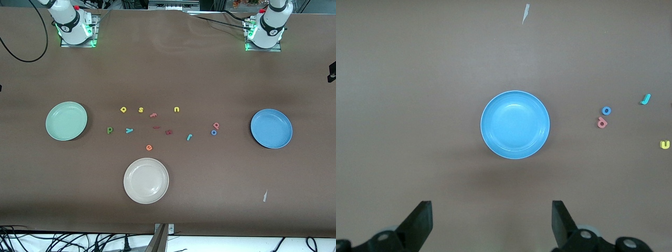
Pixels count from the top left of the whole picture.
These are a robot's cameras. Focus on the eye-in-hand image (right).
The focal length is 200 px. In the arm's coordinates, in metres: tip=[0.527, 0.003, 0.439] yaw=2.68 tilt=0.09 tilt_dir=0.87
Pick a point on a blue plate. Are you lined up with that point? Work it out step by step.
Blue plate: at (515, 124)
Going straight down, the gripper lands at: (505, 123)
Gap right in the picture ≈ 0.029 m
Gap up in the picture ≈ -0.006 m
Picture right, in the arm's axes = (cos(yaw), sin(yaw)) = (cos(2.68), sin(2.68)) = (-0.895, 0.445)
Picture up, in the arm's axes = (-sin(yaw), cos(yaw)) = (-0.445, -0.895)
Move = gap right × picture right + gap up × picture up = 0.029 × (-0.895, 0.445) + (-0.006) × (-0.445, -0.895) = (-0.023, 0.018) m
New position = tip + move = (0.527, 0.003) + (-0.023, 0.018) = (0.504, 0.021) m
Distance to move = √((-0.023)² + 0.018²) = 0.029 m
Lined up (within 0.02 m)? 0.029 ≥ 0.02, so no
